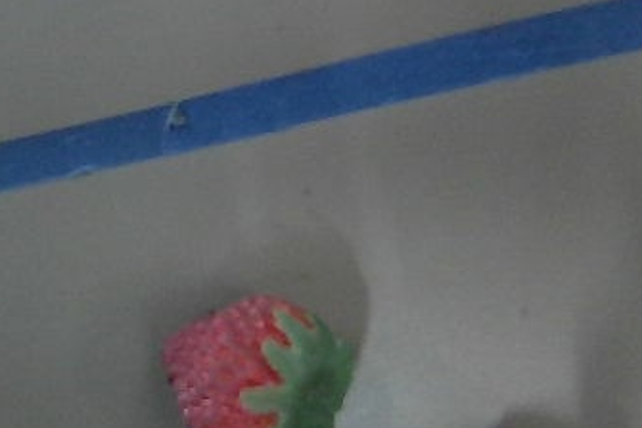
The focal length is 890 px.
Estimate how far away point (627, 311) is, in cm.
16.8
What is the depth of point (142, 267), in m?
0.182
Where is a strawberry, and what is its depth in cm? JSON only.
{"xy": [257, 373], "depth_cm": 16.1}
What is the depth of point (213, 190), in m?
0.176
